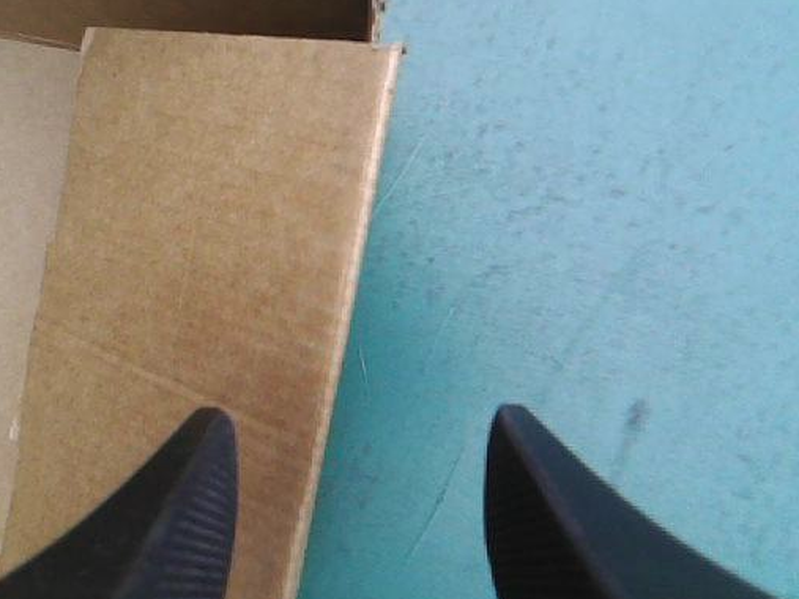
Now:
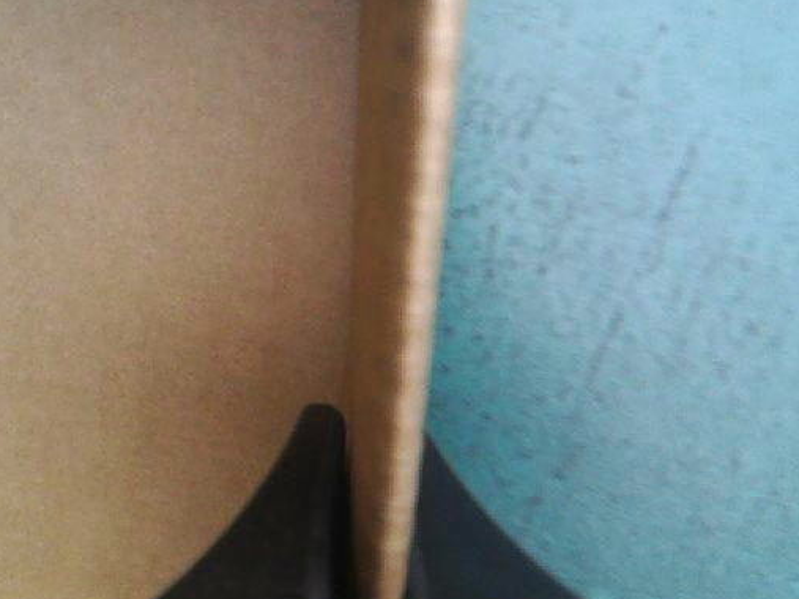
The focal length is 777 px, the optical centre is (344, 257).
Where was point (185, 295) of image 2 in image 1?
out of view
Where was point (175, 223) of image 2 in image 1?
out of view
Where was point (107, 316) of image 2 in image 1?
out of view
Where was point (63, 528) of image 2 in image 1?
out of view
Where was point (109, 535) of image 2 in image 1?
out of view
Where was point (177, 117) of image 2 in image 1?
out of view
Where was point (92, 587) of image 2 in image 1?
out of view
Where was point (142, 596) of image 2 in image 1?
out of view
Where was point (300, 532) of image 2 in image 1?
on the gripper
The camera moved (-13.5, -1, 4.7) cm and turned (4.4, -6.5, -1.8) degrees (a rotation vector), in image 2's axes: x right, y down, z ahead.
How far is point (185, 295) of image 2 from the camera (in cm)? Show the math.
Match in image 1: out of view, so can't triangulate
Depth by eye: about 16.7 cm
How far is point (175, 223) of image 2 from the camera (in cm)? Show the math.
Match in image 1: out of view, so can't triangulate
Depth by eye: about 16.4 cm
